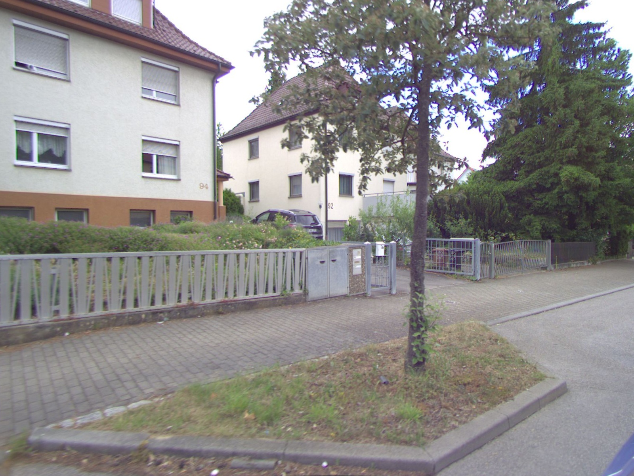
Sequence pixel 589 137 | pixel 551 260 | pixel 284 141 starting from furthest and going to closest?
pixel 589 137
pixel 551 260
pixel 284 141

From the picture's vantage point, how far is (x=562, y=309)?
26.9ft

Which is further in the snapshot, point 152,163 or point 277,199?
point 277,199

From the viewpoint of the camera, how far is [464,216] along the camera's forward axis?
62.0ft

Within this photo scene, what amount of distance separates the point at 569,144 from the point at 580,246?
4.96 metres

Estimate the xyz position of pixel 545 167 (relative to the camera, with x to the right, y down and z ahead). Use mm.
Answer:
(11549, -3396, 19408)

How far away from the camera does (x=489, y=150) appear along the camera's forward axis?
22977 mm

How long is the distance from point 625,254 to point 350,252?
25.3m

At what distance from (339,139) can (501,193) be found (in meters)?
18.0

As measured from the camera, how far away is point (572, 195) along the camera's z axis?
1811cm

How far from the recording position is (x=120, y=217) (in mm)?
14603

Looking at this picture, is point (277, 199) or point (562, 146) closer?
point (562, 146)

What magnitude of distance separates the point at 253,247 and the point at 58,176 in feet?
29.1

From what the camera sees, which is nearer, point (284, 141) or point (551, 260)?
point (284, 141)

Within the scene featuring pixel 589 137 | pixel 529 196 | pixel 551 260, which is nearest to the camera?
pixel 551 260

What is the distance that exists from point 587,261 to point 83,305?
2125 cm

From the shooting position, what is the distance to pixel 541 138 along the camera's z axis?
21246mm

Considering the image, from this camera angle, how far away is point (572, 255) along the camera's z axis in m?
17.7

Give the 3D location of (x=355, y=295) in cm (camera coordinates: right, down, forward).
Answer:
(83, 120, 848)

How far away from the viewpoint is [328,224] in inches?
868

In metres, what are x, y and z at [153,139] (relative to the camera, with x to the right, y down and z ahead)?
(-6.32, -3.67, 15.45)

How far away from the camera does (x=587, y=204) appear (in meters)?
19.0

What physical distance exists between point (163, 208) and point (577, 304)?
14.0 meters
